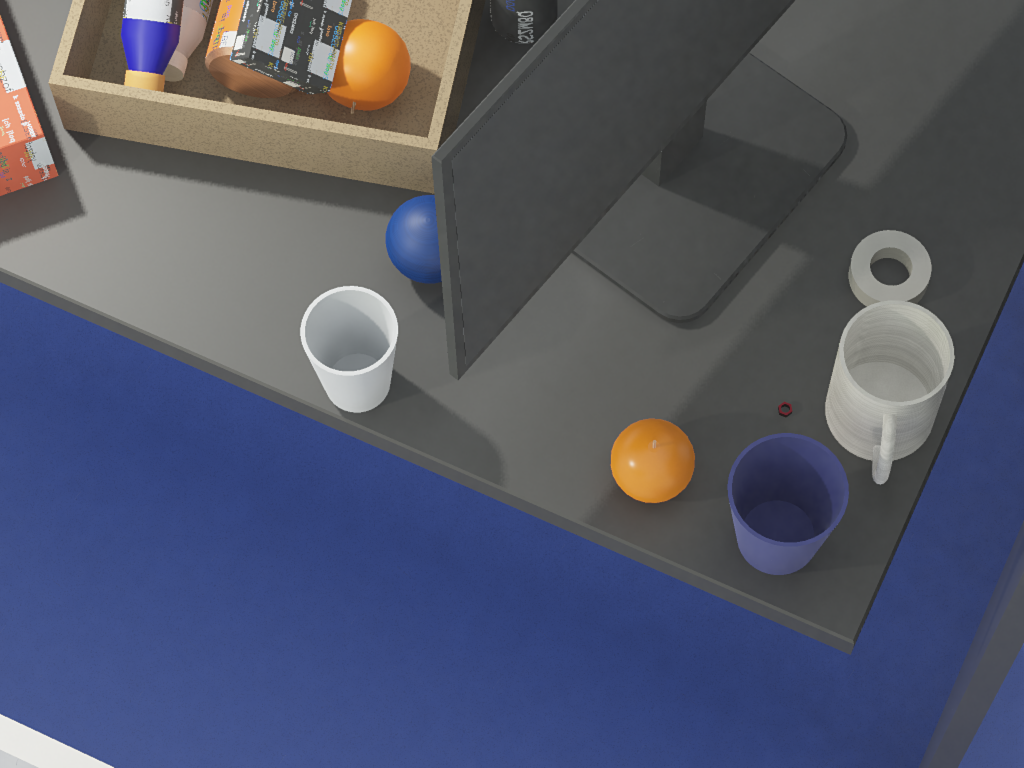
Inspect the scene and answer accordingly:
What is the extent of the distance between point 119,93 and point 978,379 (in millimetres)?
1094

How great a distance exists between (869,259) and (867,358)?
7.9 centimetres

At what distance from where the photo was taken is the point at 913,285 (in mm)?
2119

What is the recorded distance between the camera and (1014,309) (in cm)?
290.1

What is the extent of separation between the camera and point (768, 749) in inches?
107.41

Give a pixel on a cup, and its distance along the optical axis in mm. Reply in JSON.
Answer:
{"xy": [351, 345], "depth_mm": 2108}

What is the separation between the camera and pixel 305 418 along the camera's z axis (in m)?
2.865

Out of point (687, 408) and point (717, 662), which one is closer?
point (687, 408)

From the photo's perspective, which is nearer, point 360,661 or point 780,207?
point 780,207

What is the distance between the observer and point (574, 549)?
110.55 inches

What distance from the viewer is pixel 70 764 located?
1.777 m

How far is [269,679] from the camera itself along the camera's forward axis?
2.761 metres

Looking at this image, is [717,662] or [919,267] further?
[717,662]

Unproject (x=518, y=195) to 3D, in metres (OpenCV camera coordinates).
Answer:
(0.004, -0.124, 1.850)

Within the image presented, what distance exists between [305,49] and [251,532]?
81.4 centimetres

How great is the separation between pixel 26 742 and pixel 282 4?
617 millimetres

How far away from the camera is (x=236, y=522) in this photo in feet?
9.262

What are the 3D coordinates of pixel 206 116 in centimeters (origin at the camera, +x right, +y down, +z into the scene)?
(-23.1, -20.2, 212.9)

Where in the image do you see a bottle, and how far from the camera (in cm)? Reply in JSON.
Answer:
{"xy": [150, 40], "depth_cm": 214.0}
